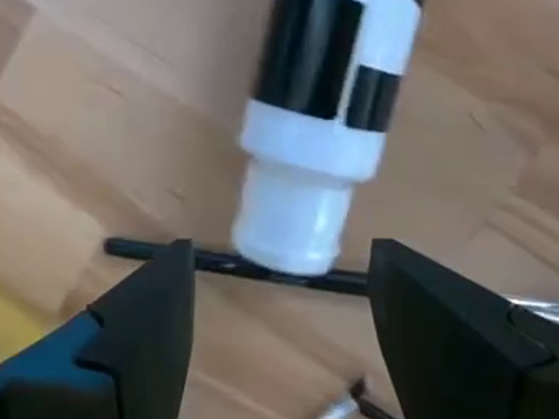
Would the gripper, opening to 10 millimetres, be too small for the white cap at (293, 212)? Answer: Yes
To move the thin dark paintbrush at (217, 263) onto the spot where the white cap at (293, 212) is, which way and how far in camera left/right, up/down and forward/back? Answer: 19 millimetres right, 18 millimetres up and 35 millimetres back
